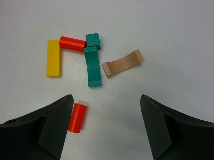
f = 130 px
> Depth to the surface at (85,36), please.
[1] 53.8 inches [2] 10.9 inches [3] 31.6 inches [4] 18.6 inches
[2] 10.9 inches
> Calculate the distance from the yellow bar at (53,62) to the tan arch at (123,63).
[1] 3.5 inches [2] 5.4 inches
[2] 5.4 inches
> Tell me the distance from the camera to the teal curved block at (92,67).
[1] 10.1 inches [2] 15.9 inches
[1] 10.1 inches
